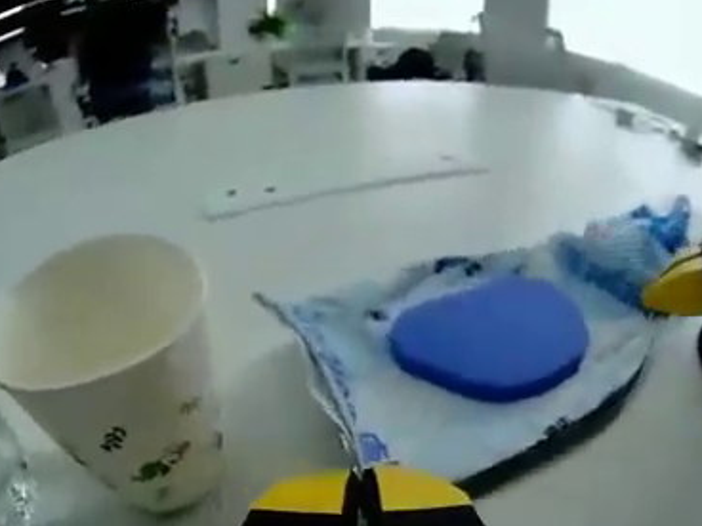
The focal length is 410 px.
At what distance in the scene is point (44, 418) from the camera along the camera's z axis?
0.072 m

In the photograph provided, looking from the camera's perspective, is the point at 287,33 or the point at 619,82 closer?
the point at 619,82

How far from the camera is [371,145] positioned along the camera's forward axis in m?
0.455

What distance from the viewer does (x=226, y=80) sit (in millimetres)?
2633

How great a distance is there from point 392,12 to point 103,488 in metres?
4.349

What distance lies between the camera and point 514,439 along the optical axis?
0.133m

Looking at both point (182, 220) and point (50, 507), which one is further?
point (182, 220)

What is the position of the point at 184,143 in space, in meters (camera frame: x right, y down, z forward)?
(-0.221, -0.162, 0.493)

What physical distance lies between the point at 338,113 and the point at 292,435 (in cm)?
54.7

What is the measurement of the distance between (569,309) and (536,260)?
0.161 ft

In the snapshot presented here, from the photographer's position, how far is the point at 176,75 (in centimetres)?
238.0

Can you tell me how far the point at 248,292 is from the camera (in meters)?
0.226

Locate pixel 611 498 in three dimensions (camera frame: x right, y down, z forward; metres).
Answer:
(0.104, 0.090, 0.115)

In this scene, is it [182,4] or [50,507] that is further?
[182,4]

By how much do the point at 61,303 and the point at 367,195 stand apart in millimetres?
262

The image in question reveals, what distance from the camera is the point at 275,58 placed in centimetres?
272.1

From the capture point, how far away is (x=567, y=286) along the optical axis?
214 mm
